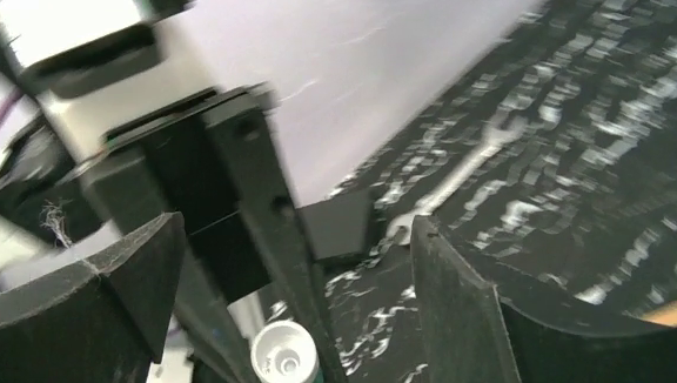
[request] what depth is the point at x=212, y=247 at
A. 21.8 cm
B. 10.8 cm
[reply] A
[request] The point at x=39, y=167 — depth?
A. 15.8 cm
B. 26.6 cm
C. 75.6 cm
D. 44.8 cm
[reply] B
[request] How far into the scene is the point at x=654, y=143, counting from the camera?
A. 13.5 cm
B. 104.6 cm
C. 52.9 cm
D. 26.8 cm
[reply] C
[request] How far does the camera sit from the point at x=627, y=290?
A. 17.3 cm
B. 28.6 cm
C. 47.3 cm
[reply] C
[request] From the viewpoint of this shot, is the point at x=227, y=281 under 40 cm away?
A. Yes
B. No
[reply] A
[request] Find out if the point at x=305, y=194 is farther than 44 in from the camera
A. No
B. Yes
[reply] A
